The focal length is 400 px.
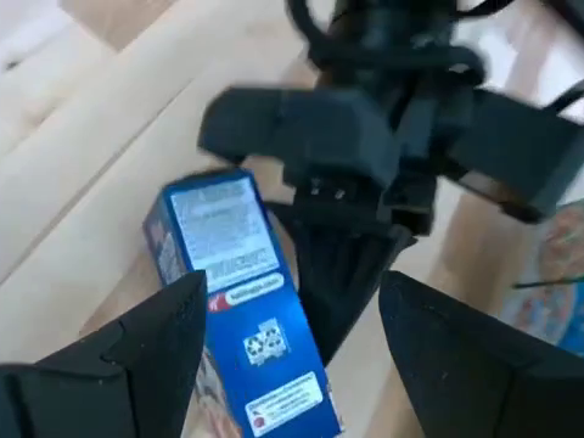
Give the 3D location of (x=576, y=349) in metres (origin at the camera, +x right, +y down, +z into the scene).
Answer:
(0.140, 0.065, 0.205)

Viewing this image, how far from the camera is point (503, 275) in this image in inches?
10.95

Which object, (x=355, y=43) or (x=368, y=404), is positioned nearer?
(x=355, y=43)

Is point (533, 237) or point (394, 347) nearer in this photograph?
point (394, 347)

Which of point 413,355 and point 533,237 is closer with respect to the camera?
point 413,355

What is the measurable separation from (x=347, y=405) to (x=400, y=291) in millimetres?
186

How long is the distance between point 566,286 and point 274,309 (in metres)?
0.180

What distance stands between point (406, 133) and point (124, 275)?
16.0 cm

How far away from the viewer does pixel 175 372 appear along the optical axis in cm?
7.5

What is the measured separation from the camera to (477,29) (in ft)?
1.326

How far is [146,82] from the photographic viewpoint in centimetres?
23.9

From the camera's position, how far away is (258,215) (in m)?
0.164

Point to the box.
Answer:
[231, 305]

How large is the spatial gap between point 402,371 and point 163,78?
0.223 metres

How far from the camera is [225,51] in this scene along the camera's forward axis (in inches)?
10.55

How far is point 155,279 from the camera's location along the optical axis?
0.215m

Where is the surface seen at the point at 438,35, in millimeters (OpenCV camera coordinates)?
(64, -81, 179)

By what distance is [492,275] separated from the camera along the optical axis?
0.331 m
